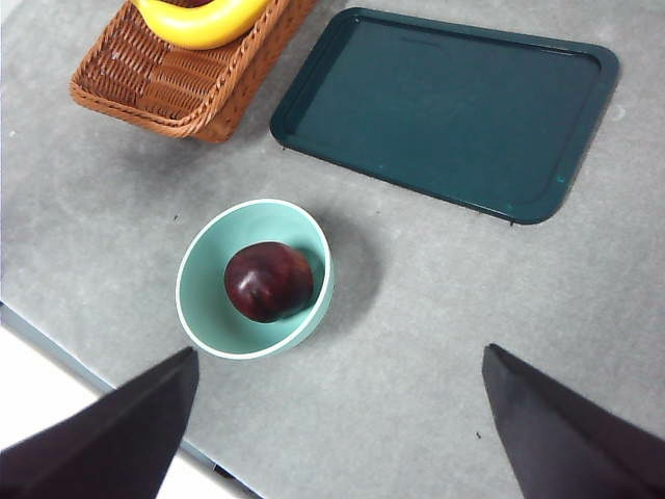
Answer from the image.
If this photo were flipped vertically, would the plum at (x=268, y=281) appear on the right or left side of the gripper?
left
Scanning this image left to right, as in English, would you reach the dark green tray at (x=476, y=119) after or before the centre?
after
